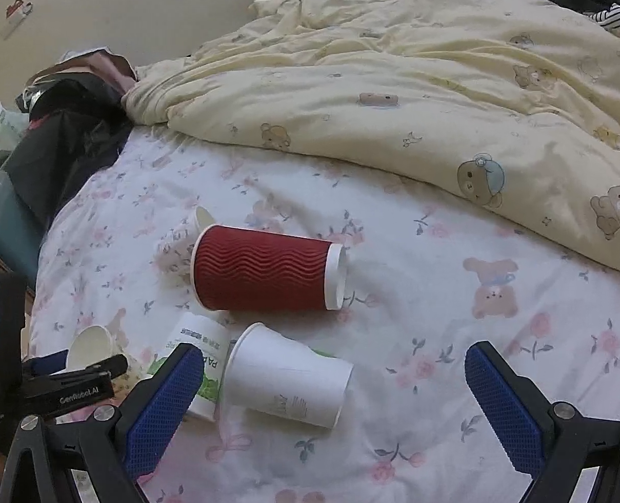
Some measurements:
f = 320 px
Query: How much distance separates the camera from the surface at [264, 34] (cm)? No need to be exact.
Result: About 88 cm from the camera.
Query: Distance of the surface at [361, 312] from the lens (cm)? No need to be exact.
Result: Maybe 27 cm.
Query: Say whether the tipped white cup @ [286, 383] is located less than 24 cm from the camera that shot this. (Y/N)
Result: Y
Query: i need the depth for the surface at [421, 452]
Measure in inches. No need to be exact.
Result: Roughly 7 in from the viewpoint.
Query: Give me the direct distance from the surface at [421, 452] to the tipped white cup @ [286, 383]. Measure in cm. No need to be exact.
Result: Just about 11 cm.
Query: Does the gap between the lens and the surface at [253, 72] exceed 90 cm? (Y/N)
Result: N
